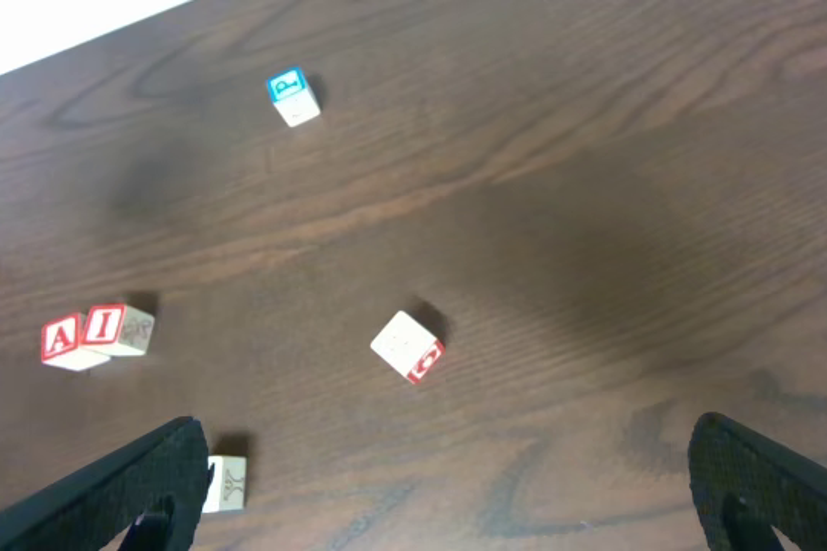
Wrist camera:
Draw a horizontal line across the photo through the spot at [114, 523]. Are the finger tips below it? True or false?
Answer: False.
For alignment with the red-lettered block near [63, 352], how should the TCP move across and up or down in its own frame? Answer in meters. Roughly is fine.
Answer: Left by 0.27 meters and down by 0.12 meters.
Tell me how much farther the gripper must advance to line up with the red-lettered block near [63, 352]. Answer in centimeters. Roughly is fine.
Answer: Around 22 centimeters.
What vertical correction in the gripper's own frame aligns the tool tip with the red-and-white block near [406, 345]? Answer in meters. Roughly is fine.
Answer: Down by 0.09 meters.
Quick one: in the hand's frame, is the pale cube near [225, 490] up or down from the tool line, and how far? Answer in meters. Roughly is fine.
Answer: Down by 0.17 meters.
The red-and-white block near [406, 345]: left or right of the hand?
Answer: Left.
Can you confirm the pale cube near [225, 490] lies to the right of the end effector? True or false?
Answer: False.
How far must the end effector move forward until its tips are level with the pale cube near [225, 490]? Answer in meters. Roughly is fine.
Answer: Around 0.14 meters.
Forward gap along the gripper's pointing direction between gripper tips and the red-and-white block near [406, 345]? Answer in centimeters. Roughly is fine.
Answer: Around 18 centimeters.
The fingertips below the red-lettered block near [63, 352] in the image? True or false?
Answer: True.
